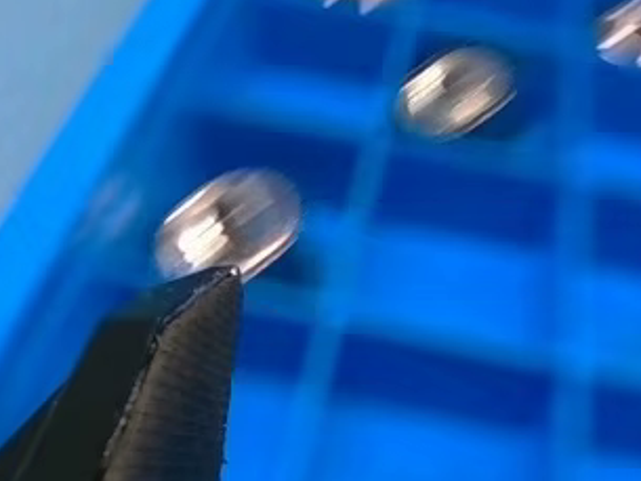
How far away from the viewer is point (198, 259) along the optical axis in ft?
0.627

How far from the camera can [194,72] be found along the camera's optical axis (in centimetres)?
20.8

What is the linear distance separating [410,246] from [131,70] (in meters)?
0.088

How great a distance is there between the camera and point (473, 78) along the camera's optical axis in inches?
9.31

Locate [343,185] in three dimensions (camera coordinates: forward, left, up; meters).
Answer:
(0.213, -0.006, 0.014)

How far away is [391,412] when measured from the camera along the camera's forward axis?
7.73 inches

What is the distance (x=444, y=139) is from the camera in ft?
0.743

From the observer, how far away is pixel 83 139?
0.563ft

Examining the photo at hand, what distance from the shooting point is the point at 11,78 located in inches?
11.20

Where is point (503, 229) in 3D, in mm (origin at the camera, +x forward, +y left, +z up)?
(222, -49, 3)

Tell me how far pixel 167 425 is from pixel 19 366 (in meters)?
0.078

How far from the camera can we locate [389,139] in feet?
0.695

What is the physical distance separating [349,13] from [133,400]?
18.8 centimetres

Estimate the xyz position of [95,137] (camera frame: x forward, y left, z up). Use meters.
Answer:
(0.172, 0.046, 0.021)

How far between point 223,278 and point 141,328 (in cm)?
2.0

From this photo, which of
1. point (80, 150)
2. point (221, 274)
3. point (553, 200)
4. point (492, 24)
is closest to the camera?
point (221, 274)

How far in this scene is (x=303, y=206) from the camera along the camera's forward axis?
21.6 centimetres

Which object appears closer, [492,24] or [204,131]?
[204,131]

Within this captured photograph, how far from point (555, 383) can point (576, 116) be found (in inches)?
3.55

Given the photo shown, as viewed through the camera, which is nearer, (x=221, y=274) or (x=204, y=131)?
(x=221, y=274)

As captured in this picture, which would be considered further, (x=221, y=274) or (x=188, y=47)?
(x=188, y=47)

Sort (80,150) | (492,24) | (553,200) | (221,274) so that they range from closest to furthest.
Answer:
1. (221,274)
2. (80,150)
3. (553,200)
4. (492,24)

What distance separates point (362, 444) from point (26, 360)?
7.8 centimetres
